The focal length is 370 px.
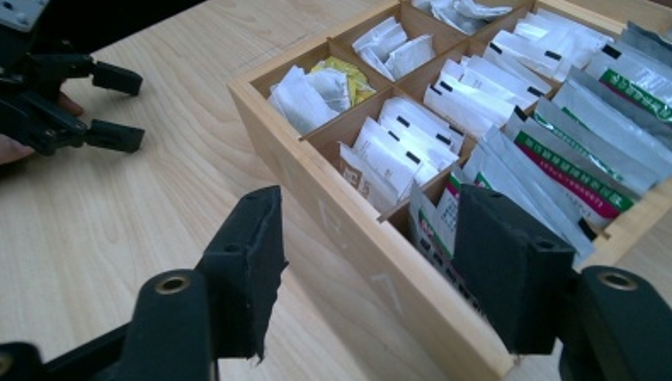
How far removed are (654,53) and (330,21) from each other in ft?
0.977

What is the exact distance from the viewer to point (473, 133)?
208 millimetres

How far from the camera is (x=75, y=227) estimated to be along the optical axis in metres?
0.289

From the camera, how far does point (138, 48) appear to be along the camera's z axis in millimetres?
425

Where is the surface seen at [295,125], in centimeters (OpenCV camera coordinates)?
(-2.7, -4.3, 24.4)

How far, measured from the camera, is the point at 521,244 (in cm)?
7.2

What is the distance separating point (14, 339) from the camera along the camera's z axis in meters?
0.243

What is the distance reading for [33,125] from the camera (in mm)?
270

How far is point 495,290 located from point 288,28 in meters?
0.399

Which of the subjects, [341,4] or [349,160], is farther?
[341,4]

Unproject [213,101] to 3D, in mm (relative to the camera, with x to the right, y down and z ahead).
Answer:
(-118, -86, 356)

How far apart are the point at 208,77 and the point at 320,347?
291 mm

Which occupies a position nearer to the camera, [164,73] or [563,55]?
[563,55]

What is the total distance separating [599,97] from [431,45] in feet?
0.394

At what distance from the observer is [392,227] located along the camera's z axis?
17.4 cm

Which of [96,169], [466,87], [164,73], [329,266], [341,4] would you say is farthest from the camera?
[341,4]

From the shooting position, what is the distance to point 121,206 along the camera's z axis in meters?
0.296

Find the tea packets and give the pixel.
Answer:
(565, 142)
